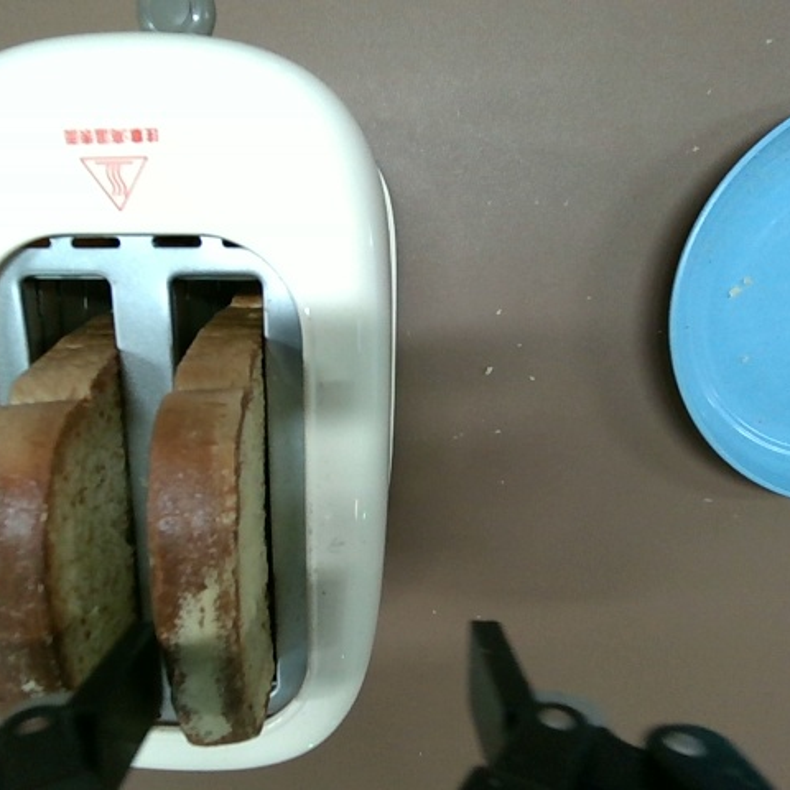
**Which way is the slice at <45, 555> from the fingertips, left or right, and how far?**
Left 2.2 inches

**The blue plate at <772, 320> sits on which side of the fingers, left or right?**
Right

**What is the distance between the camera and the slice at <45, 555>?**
5.3 inches

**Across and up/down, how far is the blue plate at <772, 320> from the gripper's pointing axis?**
Right 8.4 inches, up 3.5 inches

